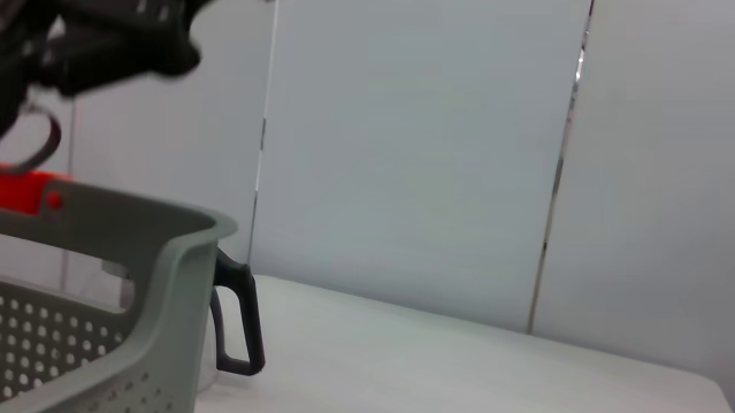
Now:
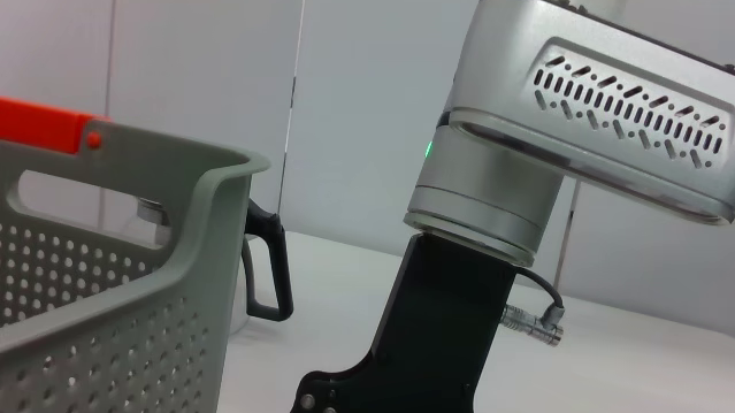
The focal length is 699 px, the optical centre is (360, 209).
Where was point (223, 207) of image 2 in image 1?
[188, 277]
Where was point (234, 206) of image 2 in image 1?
[199, 274]
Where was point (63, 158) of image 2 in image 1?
[23, 219]
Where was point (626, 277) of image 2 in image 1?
[599, 319]
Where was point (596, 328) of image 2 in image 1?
[571, 372]
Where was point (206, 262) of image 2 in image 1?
[170, 335]
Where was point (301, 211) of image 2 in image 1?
[273, 255]
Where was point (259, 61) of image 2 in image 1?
[229, 106]
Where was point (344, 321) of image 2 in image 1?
[317, 372]
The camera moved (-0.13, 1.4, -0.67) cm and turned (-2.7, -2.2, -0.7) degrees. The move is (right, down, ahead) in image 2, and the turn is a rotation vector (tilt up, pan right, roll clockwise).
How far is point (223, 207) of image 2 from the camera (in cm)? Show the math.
In image 1: (188, 277)
Lens distortion: small
With the camera's turn undone = (188, 277) rotated by (2.7, 2.2, 0.7) degrees = (216, 242)
Disparity in y = 242 - 207 = 35 px
Pixels from centre = 242 - 209 = 33 px
Depth = (focal length * move down - pixels from centre * move ahead) / disparity = (699 * 1.4 - 33 * (-0.67)) / 35 = (978.6 - (-22.11)) / 35 = 1000.71 / 35 = 28.6 cm
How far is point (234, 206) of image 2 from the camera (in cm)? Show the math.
In image 1: (199, 274)
Lens distortion: small
With the camera's turn undone = (199, 274) rotated by (2.7, 2.2, 0.7) degrees = (227, 239)
Disparity in y = 239 - 206 = 33 px
Pixels from centre = 239 - 209 = 30 px
Depth = (focal length * move down - pixels from centre * move ahead) / disparity = (699 * 1.4 - 30 * (-0.67)) / 33 = (978.6 - (-20.1)) / 33 = 998.7 / 33 = 30.3 cm
